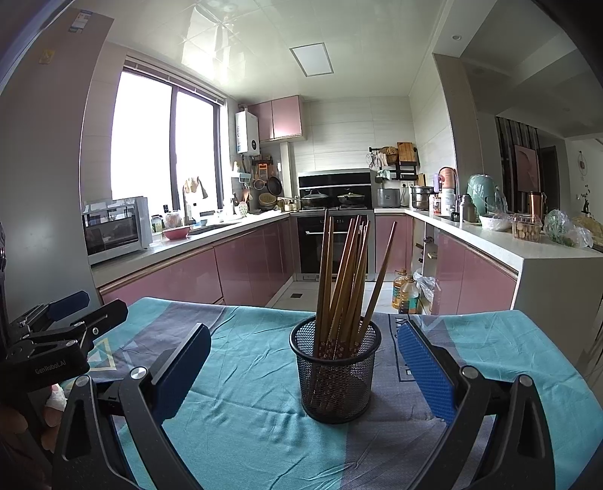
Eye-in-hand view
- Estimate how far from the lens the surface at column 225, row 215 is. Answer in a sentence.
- The surface at column 225, row 215 sits about 7.5 feet away.
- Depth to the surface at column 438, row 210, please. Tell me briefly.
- Roughly 5.2 feet from the viewpoint.
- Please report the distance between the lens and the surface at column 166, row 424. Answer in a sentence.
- It's 0.6 feet away.
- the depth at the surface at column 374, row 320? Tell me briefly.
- Looks like 1.2 feet.
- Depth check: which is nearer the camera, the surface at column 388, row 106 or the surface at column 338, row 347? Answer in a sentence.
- It looks like the surface at column 338, row 347 is nearer.
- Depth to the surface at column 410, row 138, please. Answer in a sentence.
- The camera is 7.7 feet from the surface at column 410, row 138.
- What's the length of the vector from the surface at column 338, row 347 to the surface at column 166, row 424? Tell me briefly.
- Around 0.7 feet, point to point.
